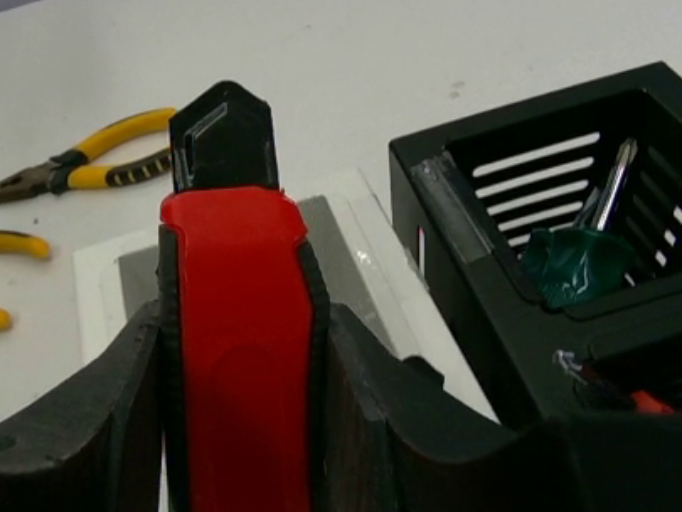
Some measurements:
Which of the green-handled screwdriver seen at column 581, row 258 or the red utility knife seen at column 231, row 261 would come nearer the other if slid leftward in the camera's view?

the green-handled screwdriver

Working leftmost-first in the camera view, which should be grasped before the other, the red utility knife seen at column 231, row 261 or the green-handled screwdriver seen at column 581, row 258?

the red utility knife

After a horizontal flip (left swapped with right), which half of the image would the part of the black box seen at column 647, row 167 be in, left or right?

left

In an upside-down mirrored copy of this picture, flipped only top to bottom, which half holds the part of the black box seen at column 647, row 167: left or right?

right

